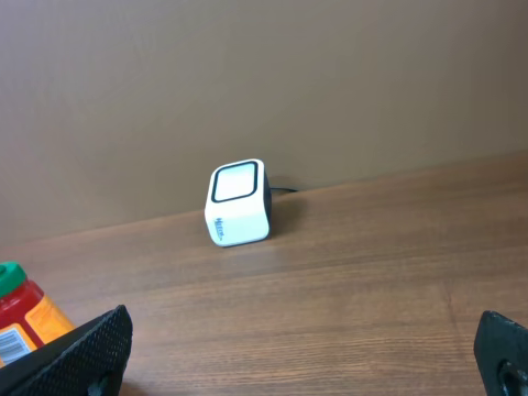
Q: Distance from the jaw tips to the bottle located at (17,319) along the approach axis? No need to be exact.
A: I'd say 0.13 m.
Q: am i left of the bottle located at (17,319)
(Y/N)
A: N
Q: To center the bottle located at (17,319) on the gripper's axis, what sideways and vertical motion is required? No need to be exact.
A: Go 0.21 m left and 0.12 m down.
